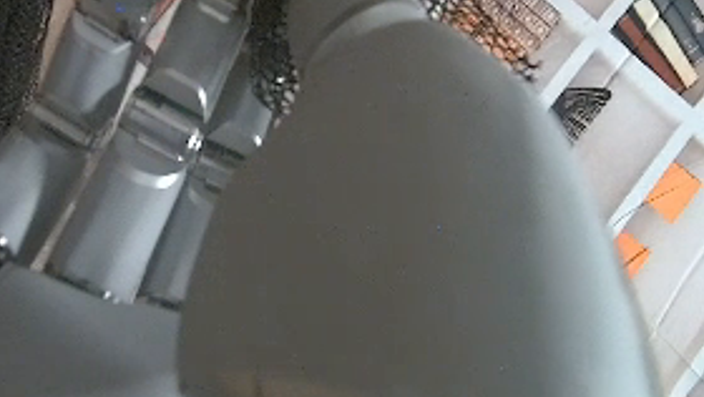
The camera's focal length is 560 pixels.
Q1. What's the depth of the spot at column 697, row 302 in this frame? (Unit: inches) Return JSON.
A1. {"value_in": 27.7}

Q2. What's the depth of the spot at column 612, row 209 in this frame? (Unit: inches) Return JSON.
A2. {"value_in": 26.8}

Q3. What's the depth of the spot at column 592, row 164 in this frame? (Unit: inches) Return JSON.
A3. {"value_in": 26.6}

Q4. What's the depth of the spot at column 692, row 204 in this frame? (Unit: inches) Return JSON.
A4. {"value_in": 27.7}

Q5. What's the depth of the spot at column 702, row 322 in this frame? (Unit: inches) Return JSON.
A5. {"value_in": 27.8}

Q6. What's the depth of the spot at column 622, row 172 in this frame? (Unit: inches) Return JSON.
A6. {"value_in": 27.0}

